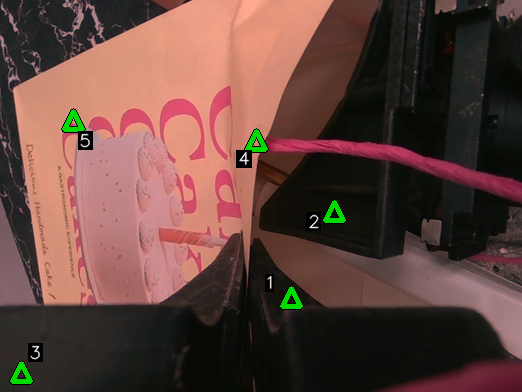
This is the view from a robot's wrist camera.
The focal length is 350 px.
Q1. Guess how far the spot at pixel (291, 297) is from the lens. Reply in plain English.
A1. I'd say 8.2cm.

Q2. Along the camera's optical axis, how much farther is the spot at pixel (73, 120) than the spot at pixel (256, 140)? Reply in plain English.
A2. 9.6cm, approximately.

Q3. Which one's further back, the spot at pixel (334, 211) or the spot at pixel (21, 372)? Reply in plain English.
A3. I think the spot at pixel (334, 211).

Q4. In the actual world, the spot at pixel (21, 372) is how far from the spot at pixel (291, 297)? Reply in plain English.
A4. Close to 6.0cm.

